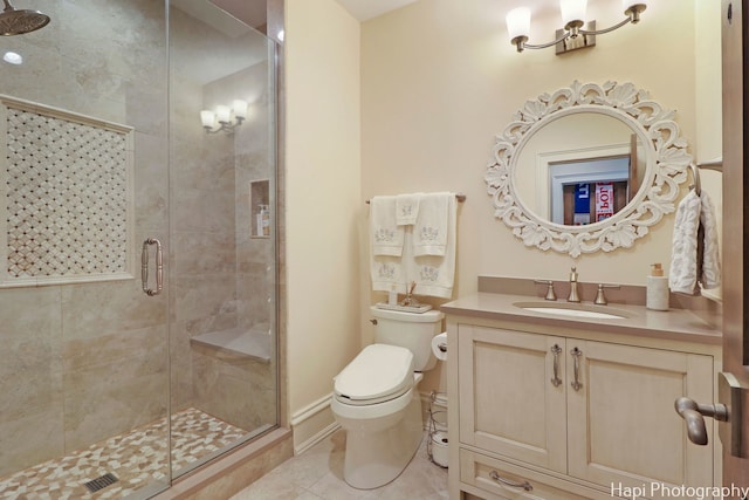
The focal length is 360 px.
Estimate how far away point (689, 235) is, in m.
1.205
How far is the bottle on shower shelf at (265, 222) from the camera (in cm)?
210.7
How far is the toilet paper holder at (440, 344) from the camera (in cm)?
177.3
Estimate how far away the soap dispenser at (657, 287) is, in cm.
150.5
